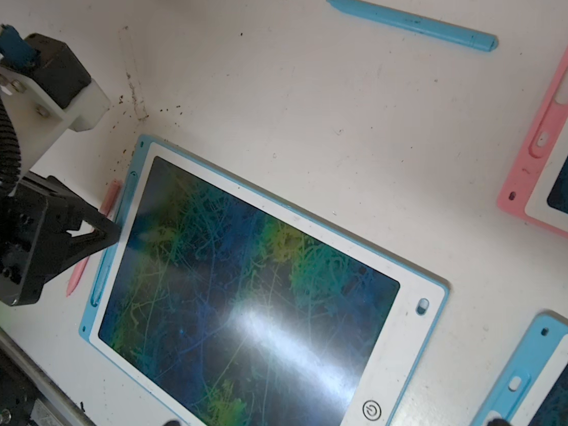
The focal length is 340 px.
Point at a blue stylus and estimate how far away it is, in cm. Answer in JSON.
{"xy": [473, 39], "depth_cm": 21.7}
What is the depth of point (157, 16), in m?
0.299
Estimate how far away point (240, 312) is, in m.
0.270
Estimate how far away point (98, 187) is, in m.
0.325
